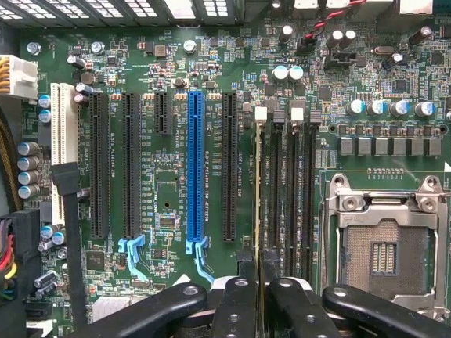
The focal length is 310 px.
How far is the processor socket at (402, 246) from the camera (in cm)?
18.8
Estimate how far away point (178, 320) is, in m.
0.09
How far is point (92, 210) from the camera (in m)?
0.19
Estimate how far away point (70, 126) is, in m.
0.19
